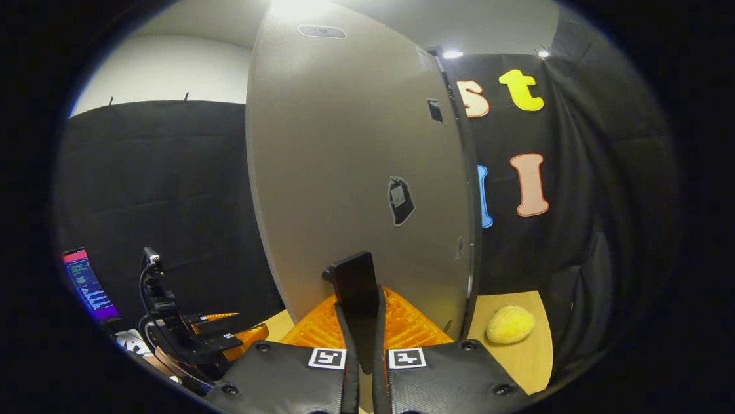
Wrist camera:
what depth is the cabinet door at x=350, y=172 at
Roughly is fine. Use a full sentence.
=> The cabinet door at x=350, y=172 is at a depth of 0.14 m.
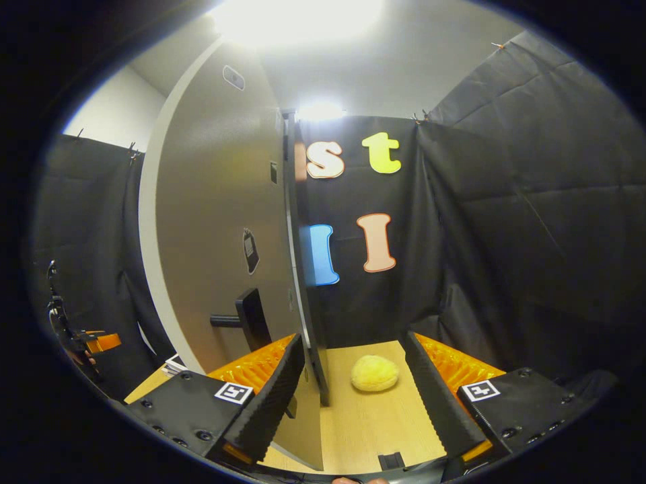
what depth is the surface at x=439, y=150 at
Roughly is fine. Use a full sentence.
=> The surface at x=439, y=150 is at a depth of 0.77 m.
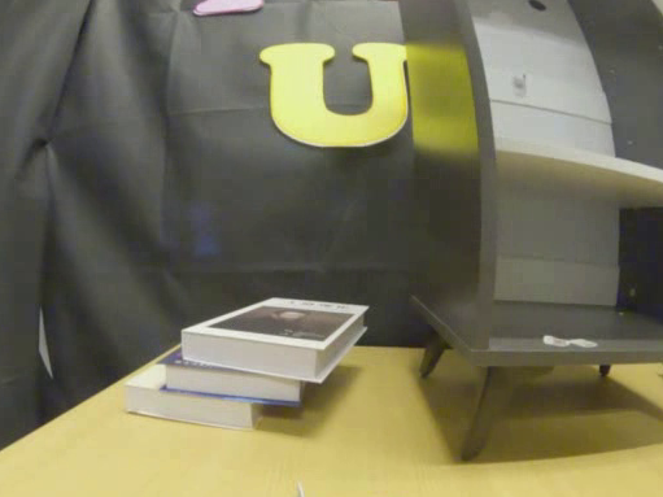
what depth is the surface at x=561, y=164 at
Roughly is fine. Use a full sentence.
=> The surface at x=561, y=164 is at a depth of 0.37 m.
